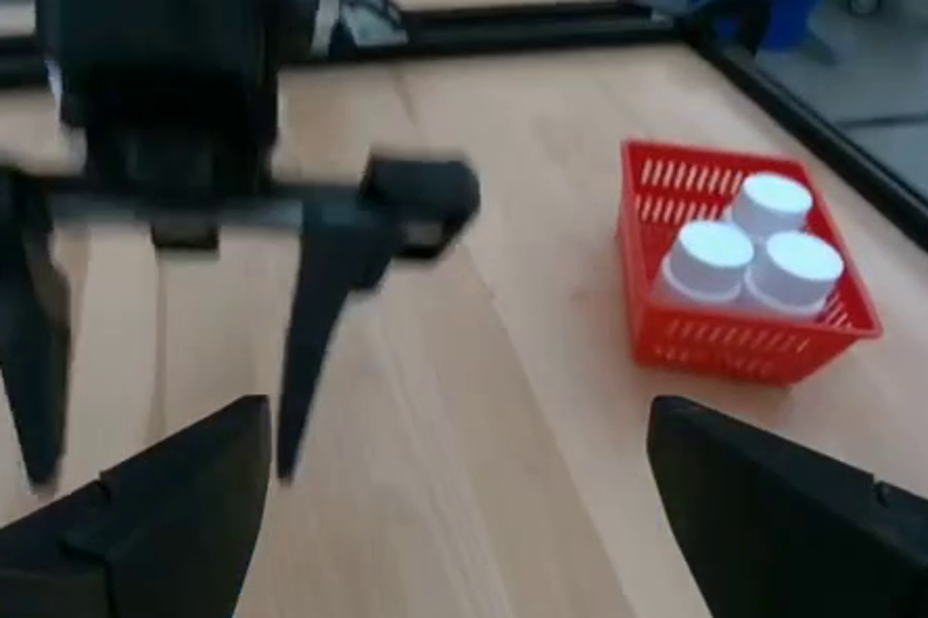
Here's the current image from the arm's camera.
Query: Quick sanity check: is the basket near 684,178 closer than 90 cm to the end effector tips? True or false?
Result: True.
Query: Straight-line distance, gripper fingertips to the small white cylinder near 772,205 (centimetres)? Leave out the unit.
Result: 31.6
